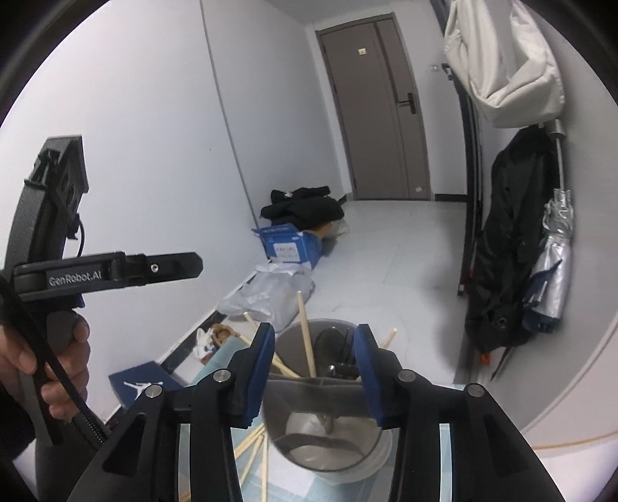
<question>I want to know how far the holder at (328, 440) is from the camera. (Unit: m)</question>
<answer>Around 0.163m.</answer>
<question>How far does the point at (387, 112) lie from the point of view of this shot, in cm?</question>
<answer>Around 185.7cm.</answer>
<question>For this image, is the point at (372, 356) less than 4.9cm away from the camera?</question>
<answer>No.</answer>
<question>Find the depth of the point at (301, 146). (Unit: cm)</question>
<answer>Around 175.5cm.</answer>
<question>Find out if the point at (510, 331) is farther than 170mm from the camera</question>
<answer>Yes.</answer>
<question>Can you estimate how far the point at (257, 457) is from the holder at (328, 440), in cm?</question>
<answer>Around 15.8cm.</answer>
